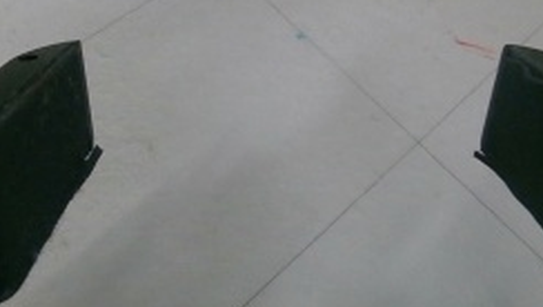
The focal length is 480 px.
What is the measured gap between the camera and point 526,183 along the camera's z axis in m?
0.086

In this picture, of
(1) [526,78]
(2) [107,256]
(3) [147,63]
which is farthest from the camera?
(3) [147,63]

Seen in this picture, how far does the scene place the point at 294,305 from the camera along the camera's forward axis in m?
0.123

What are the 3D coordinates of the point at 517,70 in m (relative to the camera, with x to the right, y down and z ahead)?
(0.043, -0.015, 0.084)

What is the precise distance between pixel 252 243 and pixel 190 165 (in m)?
0.027

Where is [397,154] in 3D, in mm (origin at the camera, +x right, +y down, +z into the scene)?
(36, 0, 141)

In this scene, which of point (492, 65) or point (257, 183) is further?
point (492, 65)

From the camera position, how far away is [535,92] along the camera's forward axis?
80 mm

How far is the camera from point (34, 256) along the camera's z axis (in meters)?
0.077

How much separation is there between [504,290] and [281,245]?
0.191 feet

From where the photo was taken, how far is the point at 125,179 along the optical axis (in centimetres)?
13.1

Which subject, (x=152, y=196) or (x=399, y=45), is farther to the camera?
(x=399, y=45)

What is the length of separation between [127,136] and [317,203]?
56 millimetres

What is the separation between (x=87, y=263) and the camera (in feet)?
0.400

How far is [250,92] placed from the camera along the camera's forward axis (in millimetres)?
144

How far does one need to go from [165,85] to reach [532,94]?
0.098 metres

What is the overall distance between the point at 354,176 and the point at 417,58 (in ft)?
0.153

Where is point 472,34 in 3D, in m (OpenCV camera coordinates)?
(0.067, -0.040, 0.160)

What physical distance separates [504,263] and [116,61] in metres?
0.123

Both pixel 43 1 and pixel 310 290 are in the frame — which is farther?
pixel 43 1

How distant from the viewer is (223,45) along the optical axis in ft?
0.492

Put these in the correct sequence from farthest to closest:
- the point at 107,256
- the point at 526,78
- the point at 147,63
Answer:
the point at 147,63 → the point at 107,256 → the point at 526,78

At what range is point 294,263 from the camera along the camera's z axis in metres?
0.127
